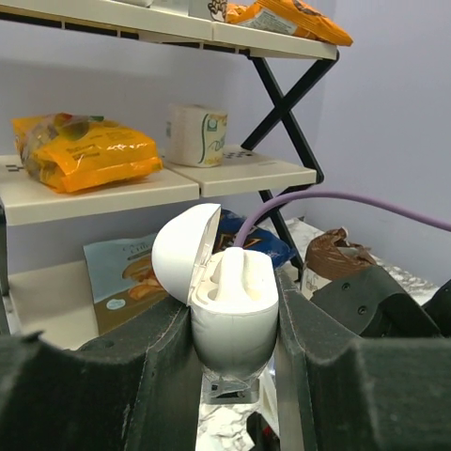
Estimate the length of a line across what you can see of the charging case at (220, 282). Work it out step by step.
Real size ≈ 4.9 cm
Endpoints: (184, 212), (264, 365)
Apparent size = √((264 - 184)² + (365 - 212)²) = 173 px
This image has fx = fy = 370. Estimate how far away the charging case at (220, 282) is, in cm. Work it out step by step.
Depth = focal length × real size / apparent size = 370 × 4.9 / 173 = 10.5 cm
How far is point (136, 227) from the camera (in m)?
0.775
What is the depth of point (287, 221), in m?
1.063
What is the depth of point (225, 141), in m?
0.839
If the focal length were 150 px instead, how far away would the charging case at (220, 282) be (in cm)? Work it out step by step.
Depth = focal length × real size / apparent size = 150 × 4.9 / 173 = 4.2 cm
